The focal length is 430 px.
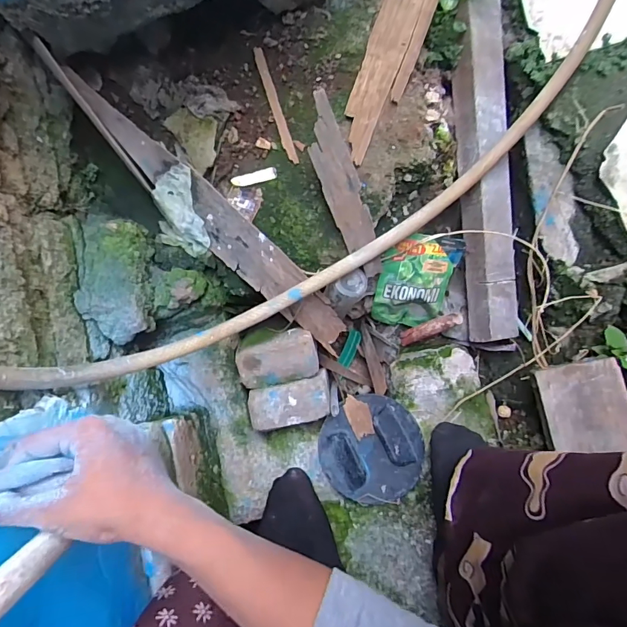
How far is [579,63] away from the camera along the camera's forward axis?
520 millimetres

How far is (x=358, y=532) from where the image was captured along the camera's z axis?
549 millimetres

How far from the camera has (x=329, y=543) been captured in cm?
50.7

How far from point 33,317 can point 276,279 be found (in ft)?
0.902

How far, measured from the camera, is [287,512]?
541mm

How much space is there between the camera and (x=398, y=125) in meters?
0.524

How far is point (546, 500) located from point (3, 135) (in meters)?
0.609

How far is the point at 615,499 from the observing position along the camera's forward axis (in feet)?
0.894

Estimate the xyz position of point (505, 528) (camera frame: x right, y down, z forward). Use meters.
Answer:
(0.164, 0.184, 0.364)

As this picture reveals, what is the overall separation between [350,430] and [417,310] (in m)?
0.202

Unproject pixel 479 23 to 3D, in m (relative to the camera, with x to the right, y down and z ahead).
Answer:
(0.211, -0.366, 0.539)

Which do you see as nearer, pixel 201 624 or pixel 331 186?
pixel 201 624

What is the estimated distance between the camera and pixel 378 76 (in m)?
0.522

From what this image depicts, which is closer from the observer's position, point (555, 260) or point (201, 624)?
point (201, 624)

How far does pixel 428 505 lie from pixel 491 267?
319mm

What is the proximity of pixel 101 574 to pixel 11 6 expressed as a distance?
1.806 ft

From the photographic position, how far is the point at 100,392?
46.3 cm

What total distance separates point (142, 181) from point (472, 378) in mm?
493

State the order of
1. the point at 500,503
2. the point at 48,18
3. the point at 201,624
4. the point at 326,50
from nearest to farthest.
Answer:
the point at 201,624 → the point at 500,503 → the point at 48,18 → the point at 326,50

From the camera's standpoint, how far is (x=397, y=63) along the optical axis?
51.8 centimetres

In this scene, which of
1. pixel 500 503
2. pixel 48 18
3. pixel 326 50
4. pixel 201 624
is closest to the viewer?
pixel 201 624

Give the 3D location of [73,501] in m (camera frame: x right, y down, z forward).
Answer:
(-0.161, 0.126, 0.286)
